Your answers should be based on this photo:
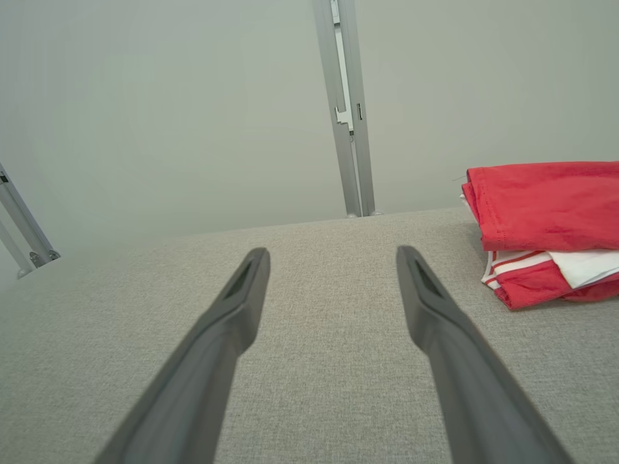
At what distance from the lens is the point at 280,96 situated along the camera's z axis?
0.715 m

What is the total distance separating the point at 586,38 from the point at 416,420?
2.427 ft

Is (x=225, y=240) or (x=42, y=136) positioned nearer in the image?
(x=225, y=240)

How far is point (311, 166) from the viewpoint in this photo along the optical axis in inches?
30.62

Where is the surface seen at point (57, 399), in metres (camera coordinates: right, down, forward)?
(-0.231, 0.154, 0.290)

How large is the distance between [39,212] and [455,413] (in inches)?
50.66

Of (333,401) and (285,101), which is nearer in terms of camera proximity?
(333,401)

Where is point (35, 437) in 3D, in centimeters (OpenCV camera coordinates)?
(-23.0, 17.3, 26.3)

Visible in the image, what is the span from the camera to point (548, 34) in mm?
559

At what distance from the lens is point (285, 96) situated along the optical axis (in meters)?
0.713

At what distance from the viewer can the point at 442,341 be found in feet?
0.241

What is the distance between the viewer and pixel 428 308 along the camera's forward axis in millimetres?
81

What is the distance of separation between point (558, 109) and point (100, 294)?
87.1 cm

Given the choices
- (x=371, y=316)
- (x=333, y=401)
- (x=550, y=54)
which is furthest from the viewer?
(x=550, y=54)

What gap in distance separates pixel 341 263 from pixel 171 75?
642 mm

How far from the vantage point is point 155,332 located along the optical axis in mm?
338

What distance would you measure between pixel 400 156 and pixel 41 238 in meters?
1.126

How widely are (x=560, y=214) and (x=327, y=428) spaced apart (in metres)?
0.267

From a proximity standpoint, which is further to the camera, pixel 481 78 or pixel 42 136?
pixel 42 136

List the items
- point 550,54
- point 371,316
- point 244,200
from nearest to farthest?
point 371,316
point 550,54
point 244,200

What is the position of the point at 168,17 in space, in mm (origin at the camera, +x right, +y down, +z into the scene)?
(-300, -457, 674)

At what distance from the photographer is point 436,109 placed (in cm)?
66.4

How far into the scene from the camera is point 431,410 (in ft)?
0.695
